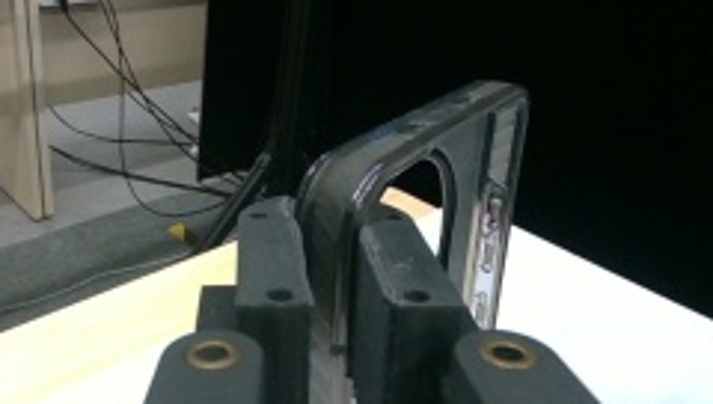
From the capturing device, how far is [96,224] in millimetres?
1777

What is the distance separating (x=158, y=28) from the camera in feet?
5.707

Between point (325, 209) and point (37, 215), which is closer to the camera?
point (325, 209)

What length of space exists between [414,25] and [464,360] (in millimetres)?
1322

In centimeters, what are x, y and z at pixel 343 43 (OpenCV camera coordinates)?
(-3.5, -35.9, 147.1)

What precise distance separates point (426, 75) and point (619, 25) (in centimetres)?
38.4

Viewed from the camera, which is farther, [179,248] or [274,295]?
[179,248]

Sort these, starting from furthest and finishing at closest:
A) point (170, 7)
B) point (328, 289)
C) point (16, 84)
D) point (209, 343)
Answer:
point (170, 7)
point (16, 84)
point (328, 289)
point (209, 343)

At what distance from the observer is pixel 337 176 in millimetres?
111

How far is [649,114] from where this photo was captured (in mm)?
1085

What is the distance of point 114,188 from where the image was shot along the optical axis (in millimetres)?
1949

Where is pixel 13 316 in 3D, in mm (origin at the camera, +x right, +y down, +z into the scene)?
(-792, 265, 1392)

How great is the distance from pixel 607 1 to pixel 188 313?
0.881m

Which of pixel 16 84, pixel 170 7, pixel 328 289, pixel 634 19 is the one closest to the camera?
pixel 328 289

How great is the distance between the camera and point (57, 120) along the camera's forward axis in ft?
7.339

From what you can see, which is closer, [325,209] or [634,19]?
[325,209]

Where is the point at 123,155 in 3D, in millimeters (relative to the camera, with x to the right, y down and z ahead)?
(-793, -157, 2107)

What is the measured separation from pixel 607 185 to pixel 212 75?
907 millimetres

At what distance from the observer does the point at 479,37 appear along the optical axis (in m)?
1.248

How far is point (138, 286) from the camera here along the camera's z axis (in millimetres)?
522

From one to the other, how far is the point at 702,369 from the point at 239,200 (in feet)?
4.005

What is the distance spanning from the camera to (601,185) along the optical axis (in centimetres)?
116.5

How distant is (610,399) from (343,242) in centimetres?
42.6
